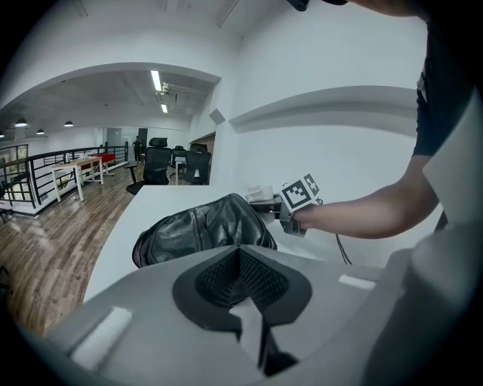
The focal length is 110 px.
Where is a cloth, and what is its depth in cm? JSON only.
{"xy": [258, 192], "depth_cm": 33.6}
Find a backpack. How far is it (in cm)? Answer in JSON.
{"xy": [197, 227], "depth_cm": 30.5}
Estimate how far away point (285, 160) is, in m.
0.860
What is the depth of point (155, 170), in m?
1.339
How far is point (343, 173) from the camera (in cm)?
50.8
